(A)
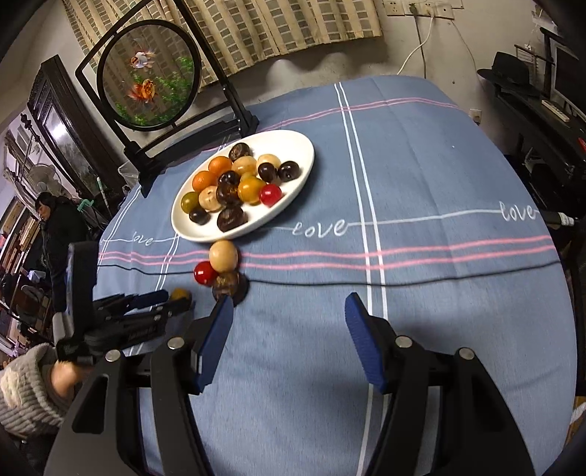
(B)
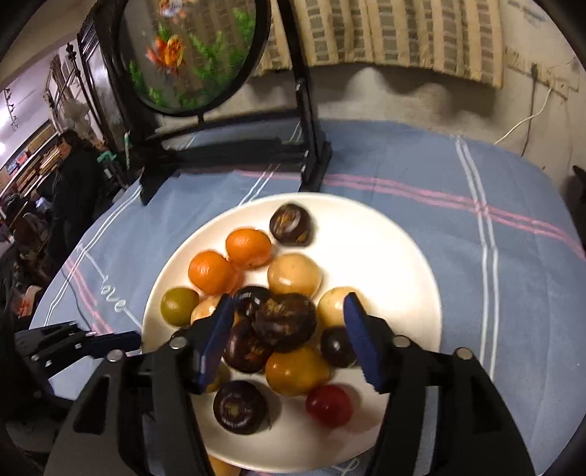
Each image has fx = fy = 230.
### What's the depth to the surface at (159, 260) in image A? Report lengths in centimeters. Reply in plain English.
From the lens, the surface at (159, 260) in image A is about 34.5 cm away.

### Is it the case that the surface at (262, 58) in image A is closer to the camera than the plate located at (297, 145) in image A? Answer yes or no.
no

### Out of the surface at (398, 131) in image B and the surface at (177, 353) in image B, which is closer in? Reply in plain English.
In the comparison between the surface at (398, 131) in image B and the surface at (177, 353) in image B, the closer to the camera is the surface at (177, 353) in image B.

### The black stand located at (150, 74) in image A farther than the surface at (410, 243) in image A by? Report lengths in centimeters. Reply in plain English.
The additional distance from the camera to the black stand located at (150, 74) in image A, beyond the surface at (410, 243) in image A, is 13.9 cm.

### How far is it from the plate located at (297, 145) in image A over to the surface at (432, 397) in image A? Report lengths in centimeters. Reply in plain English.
distance from the plate located at (297, 145) in image A to the surface at (432, 397) in image A is roughly 37.4 cm

